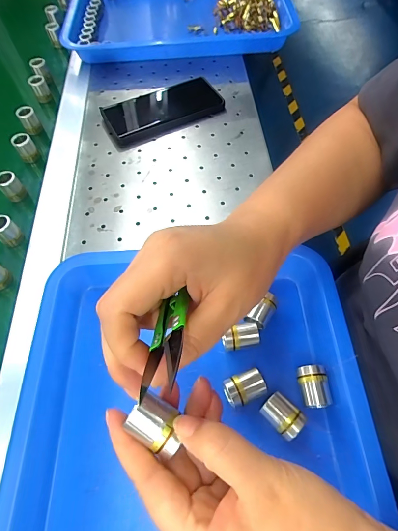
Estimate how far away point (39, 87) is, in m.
0.483
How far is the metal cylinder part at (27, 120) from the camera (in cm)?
45.2
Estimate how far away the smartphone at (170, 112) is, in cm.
45.8
